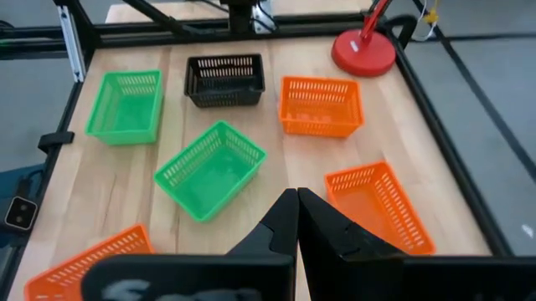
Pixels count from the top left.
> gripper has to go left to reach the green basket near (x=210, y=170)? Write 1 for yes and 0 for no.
1
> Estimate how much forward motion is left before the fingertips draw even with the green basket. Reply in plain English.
The green basket: 13.6 inches.
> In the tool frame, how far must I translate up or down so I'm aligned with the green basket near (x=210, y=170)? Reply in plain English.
You'd move 5.6 inches down.
